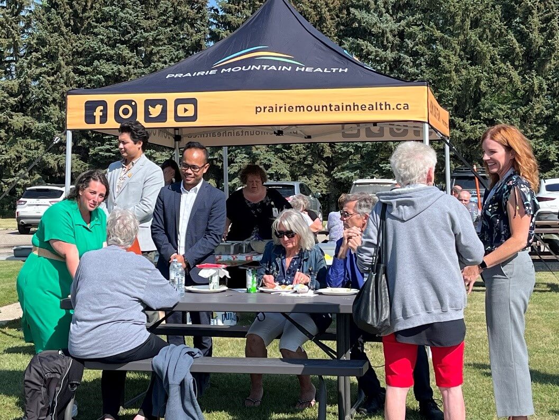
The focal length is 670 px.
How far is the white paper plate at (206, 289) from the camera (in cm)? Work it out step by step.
Endpoints: (185, 289), (227, 289)
Actual span ≈ 27.9 cm
Apparent span = 227 - 185 = 42 px
Distance = focal length * actual span / apparent span = 670 * 27.9 / 42 = 445.1 cm
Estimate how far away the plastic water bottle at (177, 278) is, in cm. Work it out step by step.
Endpoints: (180, 262), (180, 296)
Actual span ≈ 21.1 cm
Apparent span = 296 - 262 = 34 px
Distance = focal length * actual span / apparent span = 670 * 21.1 / 34 = 415.8 cm
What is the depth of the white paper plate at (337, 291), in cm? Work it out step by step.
Endpoints: (316, 291), (358, 291)
Actual span ≈ 26.5 cm
Apparent span = 358 - 316 = 42 px
Distance = focal length * actual span / apparent span = 670 * 26.5 / 42 = 422.7 cm
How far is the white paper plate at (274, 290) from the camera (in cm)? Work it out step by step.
Endpoints: (258, 290), (292, 289)
Actual span ≈ 22.1 cm
Apparent span = sqrt((292 - 258)^2 + (290 - 289)^2) = 34 px
Distance = focal length * actual span / apparent span = 670 * 22.1 / 34 = 435.5 cm
